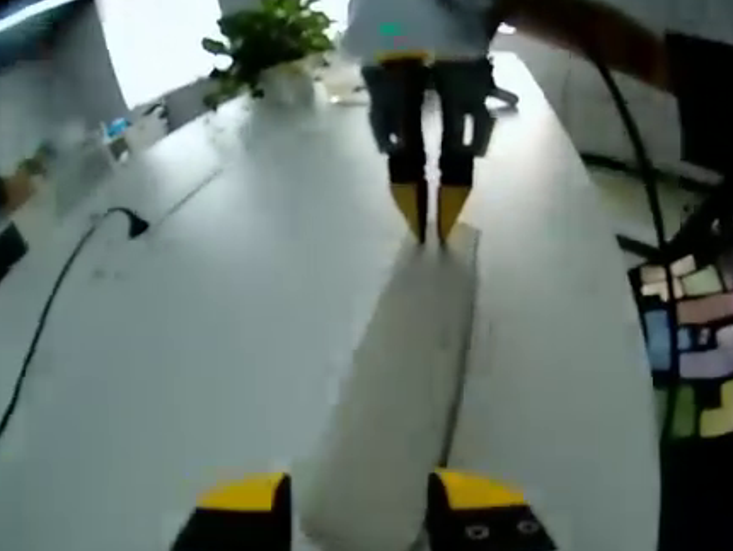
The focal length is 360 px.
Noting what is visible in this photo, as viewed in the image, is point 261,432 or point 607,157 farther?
point 607,157

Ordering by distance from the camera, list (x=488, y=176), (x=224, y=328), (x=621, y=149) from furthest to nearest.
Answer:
(x=621, y=149), (x=488, y=176), (x=224, y=328)

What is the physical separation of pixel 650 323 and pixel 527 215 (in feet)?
0.512

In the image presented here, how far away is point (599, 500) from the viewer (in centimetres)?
12.7

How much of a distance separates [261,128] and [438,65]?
26.44 inches

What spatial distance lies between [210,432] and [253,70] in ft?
3.154

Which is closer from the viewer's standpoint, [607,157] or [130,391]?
[130,391]

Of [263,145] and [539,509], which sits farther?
[263,145]

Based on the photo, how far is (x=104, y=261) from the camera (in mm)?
420

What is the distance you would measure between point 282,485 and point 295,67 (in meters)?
0.963

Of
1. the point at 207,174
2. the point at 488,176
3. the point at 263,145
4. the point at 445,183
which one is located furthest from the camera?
the point at 263,145

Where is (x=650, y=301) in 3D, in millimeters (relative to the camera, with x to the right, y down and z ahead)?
(250, 14, 241)

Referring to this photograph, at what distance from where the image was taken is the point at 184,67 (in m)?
2.619

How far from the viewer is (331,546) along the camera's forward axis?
11.6 cm

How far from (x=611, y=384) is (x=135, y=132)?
10.762 feet

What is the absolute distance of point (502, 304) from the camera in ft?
0.791

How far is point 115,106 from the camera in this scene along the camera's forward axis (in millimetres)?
3026

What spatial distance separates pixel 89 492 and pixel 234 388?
14.7 centimetres

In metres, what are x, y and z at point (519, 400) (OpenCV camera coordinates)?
(0.089, 0.070, 0.183)

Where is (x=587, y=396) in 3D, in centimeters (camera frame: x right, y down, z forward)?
(13.2, 6.8, 17.4)

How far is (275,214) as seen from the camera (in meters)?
0.401

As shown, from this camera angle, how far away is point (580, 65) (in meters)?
1.581

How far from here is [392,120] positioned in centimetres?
21.8
